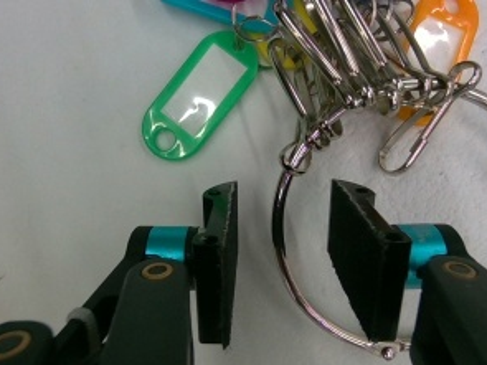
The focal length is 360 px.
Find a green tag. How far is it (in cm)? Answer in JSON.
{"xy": [210, 83], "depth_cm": 12.0}
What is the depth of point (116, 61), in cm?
12.1
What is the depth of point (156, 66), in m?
0.121
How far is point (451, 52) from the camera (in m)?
0.118
